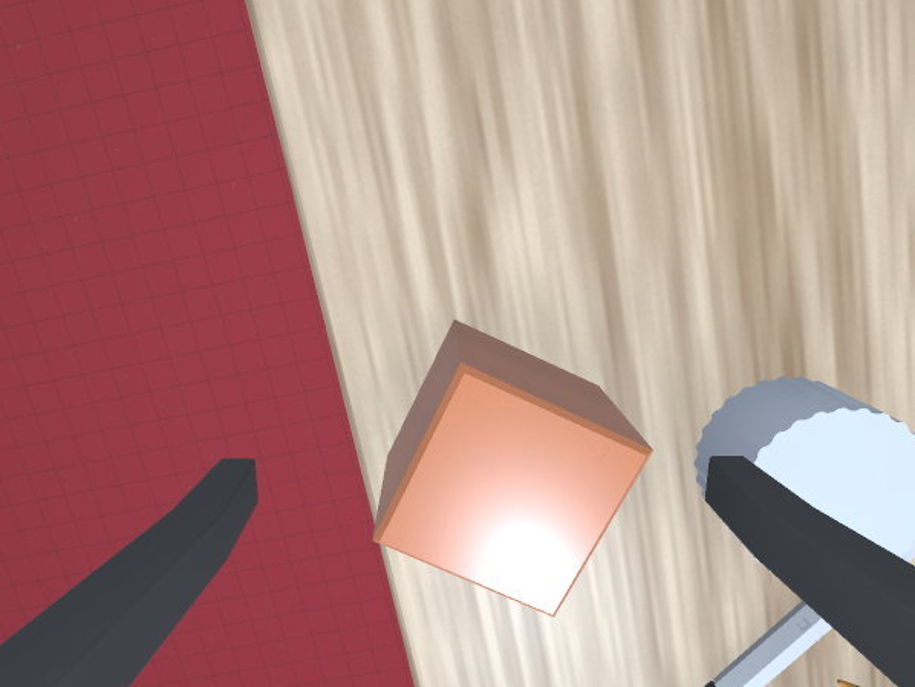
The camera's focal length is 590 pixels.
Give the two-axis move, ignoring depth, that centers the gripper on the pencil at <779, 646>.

Right 76 millimeters, down 55 millimeters.

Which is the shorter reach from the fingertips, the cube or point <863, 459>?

The cube.

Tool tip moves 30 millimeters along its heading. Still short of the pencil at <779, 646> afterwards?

No.

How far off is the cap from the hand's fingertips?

70 millimeters.

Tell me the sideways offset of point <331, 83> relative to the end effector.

Left 31 millimeters.

